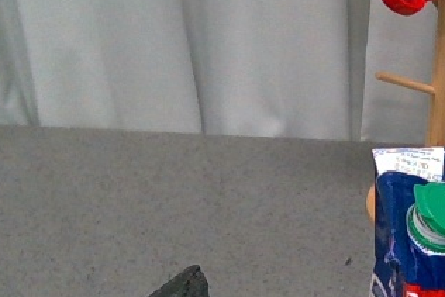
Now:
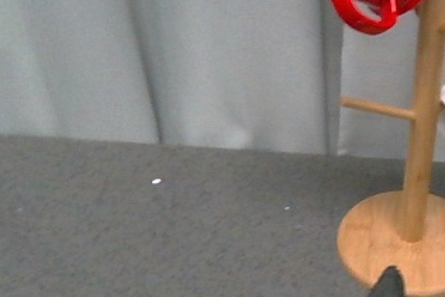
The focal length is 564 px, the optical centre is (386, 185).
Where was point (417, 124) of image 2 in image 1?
[436, 98]
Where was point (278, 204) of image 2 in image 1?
[312, 179]
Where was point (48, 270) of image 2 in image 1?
[122, 230]
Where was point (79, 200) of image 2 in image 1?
[139, 177]
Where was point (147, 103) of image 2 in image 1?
[193, 97]
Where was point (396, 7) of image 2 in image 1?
out of view
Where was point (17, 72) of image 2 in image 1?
[82, 70]
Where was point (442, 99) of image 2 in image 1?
out of view
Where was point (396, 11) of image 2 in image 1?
out of view
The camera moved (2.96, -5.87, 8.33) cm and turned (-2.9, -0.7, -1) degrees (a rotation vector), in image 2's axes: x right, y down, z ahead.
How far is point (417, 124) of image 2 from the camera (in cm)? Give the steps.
Match in image 1: (436, 98)
Lens distortion: small
Without the rotation = (436, 98) rotated by (2.9, 0.7, 1) degrees = (445, 69)
Shift in y = 69 - 124 = -55 px
Pixels from centre = 69 - 185 = -116 px
Depth = (focal length * move down - pixels from centre * move ahead) / shift = (564 * (-5.87) - (-116) * 8.33) / (-55) = (-3310.68 - (-966.28)) / (-55) = -2344.4 / (-55) = 42.6 cm
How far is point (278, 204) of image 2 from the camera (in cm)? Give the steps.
Match in image 1: (312, 179)
Lens distortion: small
Without the rotation = (312, 179) rotated by (2.9, 0.7, 1) degrees = (319, 149)
Shift in y = 149 - 204 = -55 px
Pixels from centre = 149 - 185 = -36 px
Depth = (focal length * move down - pixels from centre * move ahead) / shift = (564 * (-5.87) - (-36) * 8.33) / (-55) = (-3310.68 - (-299.88)) / (-55) = -3010.8 / (-55) = 54.7 cm
